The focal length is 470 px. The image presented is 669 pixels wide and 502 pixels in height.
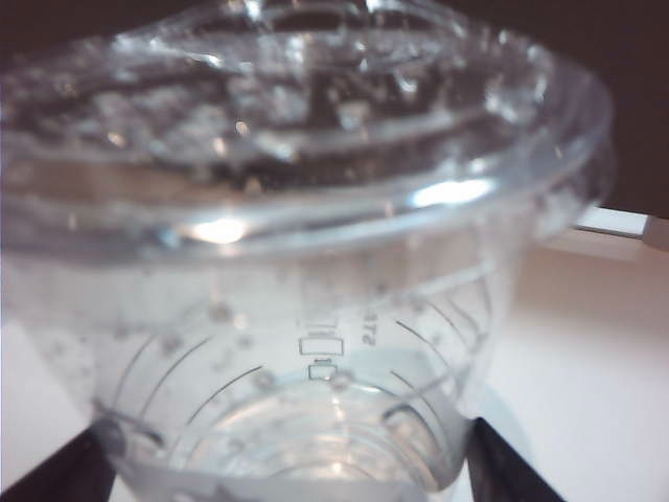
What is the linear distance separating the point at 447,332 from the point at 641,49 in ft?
0.557

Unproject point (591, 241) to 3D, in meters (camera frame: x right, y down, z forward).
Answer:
(0.156, -0.005, 0.297)

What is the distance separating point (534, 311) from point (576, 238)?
3.32 inches

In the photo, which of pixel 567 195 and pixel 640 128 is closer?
pixel 640 128

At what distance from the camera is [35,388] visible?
0.211 meters

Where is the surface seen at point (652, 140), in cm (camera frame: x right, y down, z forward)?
(16.5, -5.8, 25.2)

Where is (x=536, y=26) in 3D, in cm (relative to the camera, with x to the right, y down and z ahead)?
(10.1, -11.4, 24.5)

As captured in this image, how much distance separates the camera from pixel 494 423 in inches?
7.37

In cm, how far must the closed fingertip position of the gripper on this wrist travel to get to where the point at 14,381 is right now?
18.5

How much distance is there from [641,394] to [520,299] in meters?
0.071

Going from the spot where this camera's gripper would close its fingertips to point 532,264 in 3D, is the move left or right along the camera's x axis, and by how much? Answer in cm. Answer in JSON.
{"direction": "right", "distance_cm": 12.1}

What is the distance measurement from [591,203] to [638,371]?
0.117m

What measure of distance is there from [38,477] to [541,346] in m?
0.203

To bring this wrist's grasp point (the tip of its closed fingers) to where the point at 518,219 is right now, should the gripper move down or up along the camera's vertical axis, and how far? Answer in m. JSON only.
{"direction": "up", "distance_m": 0.057}

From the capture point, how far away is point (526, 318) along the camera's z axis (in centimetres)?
23.8

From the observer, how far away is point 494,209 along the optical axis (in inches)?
12.30

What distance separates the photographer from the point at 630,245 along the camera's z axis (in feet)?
0.957

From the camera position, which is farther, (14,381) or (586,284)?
(586,284)

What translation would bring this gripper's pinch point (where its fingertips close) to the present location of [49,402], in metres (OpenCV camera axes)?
(-0.116, 0.028, 0.109)

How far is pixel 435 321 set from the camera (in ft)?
0.879

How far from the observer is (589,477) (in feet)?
0.545

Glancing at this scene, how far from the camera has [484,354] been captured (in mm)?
219

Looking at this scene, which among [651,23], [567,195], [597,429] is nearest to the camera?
[597,429]

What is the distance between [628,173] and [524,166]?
0.058 metres

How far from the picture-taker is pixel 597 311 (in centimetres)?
24.1

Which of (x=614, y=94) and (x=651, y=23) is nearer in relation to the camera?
(x=651, y=23)

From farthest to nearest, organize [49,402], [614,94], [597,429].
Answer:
1. [614,94]
2. [49,402]
3. [597,429]
